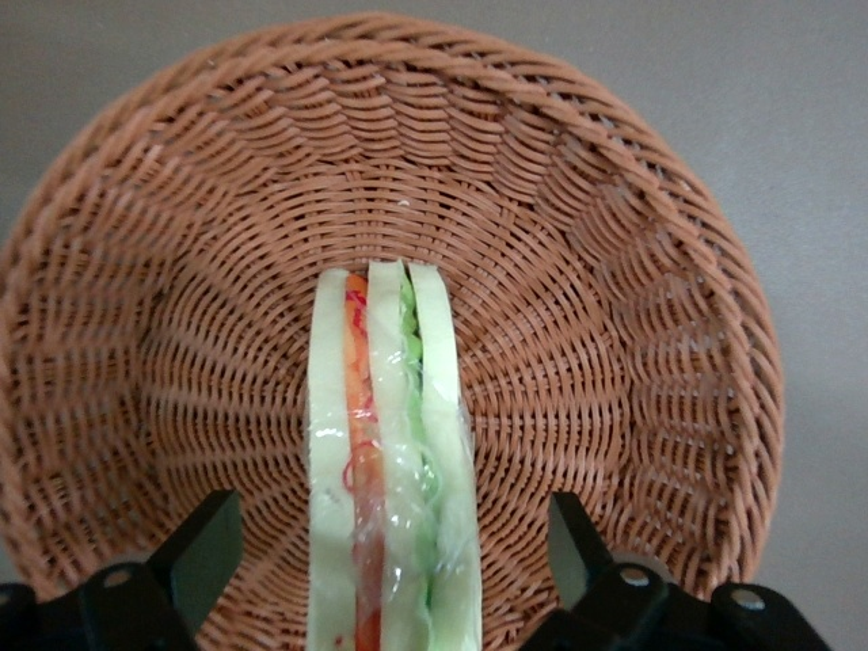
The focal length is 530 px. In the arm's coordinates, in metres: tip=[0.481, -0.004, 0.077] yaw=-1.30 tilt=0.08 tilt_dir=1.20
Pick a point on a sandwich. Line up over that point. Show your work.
Sandwich: at (393, 460)
Going straight down, the gripper lands at: (398, 501)
Offset right in the image ≈ -0.001 m
Offset up in the image ≈ 0.017 m
Image right, in the arm's axes = (cos(yaw), sin(yaw)) = (cos(-1.30), sin(-1.30)) = (0.267, -0.964)
Image up, in the arm's axes = (-sin(yaw), cos(yaw)) = (0.964, 0.267)
Move = offset right * image right + offset up * image up = -0.001 * (0.267, -0.964) + 0.017 * (0.964, 0.267) = (0.016, 0.006) m
Goal = tip + move = (0.481, -0.004) + (0.016, 0.006) = (0.497, 0.002) m
Distance to move = sqrt(0.016^2 + 0.006^2) = 0.017 m
Lined up before the move (within 0.02 m)? 0.017 < 0.02, so yes
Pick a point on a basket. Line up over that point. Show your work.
Basket: at (610, 271)
Going straight down, the gripper lands at: (398, 501)
Offset right in the image ≈ 0.077 m
Offset up in the image ≈ 0.070 m
Image right, in the arm's axes = (cos(yaw), sin(yaw)) = (cos(-1.30), sin(-1.30)) = (0.267, -0.964)
Image up, in the arm's axes = (-sin(yaw), cos(yaw)) = (0.964, 0.267)
Move = offset right * image right + offset up * image up = 0.077 * (0.267, -0.964) + 0.070 * (0.964, 0.267) = (0.088, -0.056) m
Goal = tip + move = (0.481, -0.004) + (0.088, -0.056) = (0.569, -0.060) m
Distance to move = sqrt(0.088^2 + (-0.056)^2) = 0.104 m
Lined up before the move (within 0.02 m)? 0.104 >= 0.02, so no
